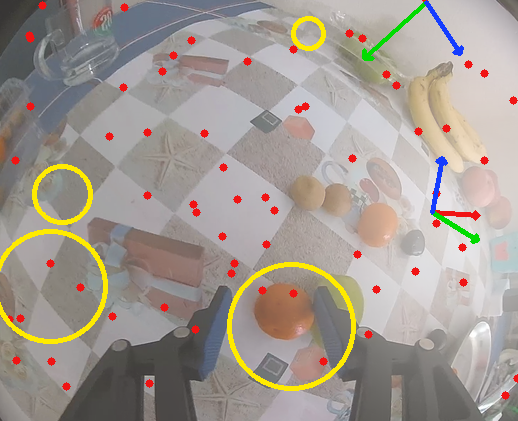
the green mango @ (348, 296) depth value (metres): 0.12
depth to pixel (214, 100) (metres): 0.18
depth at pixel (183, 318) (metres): 0.12
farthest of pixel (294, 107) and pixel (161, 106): pixel (294, 107)
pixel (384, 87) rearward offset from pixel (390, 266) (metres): 0.11
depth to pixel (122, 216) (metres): 0.13
